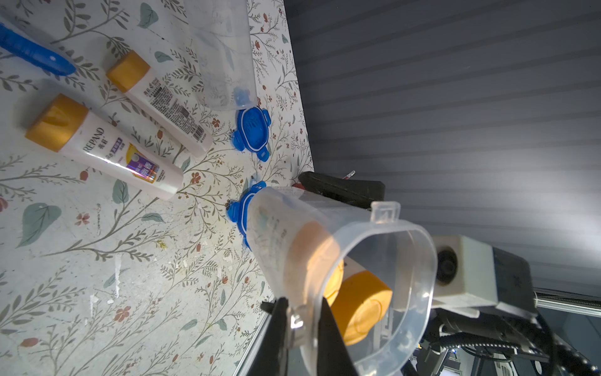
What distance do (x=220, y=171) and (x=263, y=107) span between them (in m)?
0.175

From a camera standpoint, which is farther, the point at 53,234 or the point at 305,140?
the point at 305,140

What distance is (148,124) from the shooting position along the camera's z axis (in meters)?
0.242

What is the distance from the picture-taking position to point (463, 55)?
0.467m

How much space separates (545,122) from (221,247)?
71.6cm

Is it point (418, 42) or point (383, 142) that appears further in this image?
point (383, 142)

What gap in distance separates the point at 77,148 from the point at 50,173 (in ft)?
0.101

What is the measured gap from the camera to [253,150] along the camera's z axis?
39.9 centimetres

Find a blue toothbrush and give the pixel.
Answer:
(32,52)

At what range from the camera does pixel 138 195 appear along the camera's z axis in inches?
9.16

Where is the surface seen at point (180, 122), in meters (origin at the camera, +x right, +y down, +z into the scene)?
(-0.142, -0.073, 0.250)

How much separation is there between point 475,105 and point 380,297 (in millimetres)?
587

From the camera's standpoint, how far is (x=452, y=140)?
0.544 m

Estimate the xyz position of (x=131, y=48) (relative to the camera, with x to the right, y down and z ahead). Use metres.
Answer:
(-0.181, -0.141, 0.227)

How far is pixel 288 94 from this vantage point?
53.9 centimetres

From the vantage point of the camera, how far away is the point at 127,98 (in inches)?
8.78

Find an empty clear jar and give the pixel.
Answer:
(224, 56)

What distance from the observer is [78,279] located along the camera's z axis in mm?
189

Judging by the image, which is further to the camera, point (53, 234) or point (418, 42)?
point (418, 42)
